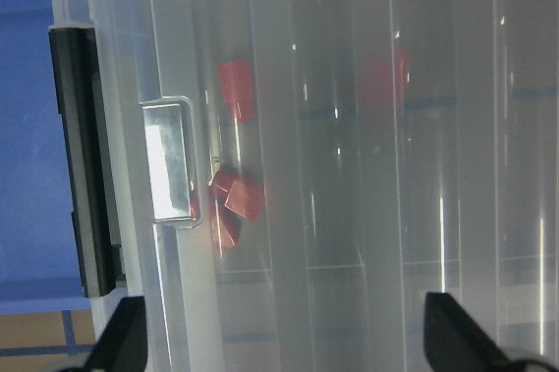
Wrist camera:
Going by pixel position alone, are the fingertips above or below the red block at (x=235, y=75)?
below
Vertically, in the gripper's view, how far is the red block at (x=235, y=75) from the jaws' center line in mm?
up: 88
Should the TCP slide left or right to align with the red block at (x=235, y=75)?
left
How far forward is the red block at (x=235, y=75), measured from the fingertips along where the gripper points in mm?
295
